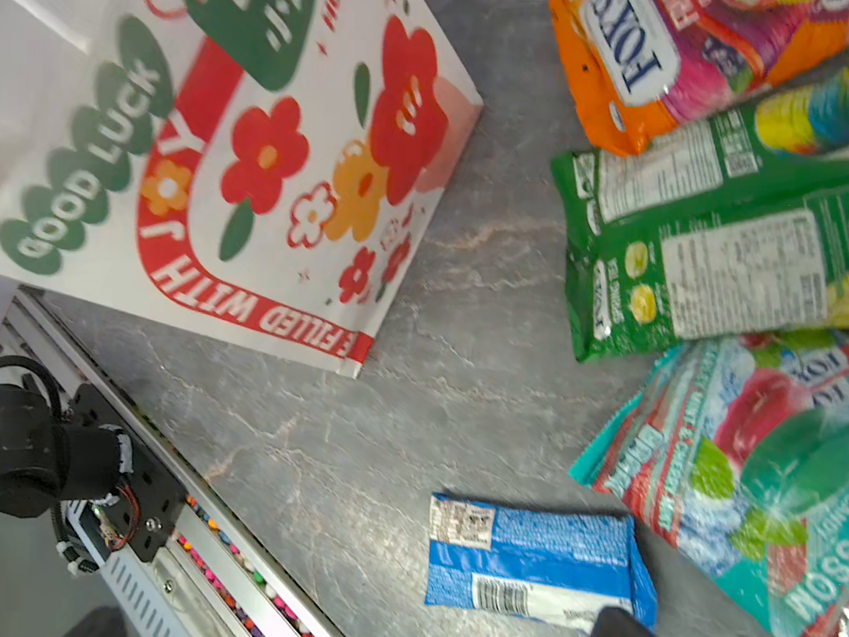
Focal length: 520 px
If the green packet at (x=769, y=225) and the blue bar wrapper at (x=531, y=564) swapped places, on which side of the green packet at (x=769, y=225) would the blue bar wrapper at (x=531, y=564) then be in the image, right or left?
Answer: right
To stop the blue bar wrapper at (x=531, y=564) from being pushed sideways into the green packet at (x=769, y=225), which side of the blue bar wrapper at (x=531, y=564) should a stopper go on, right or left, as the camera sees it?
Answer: right
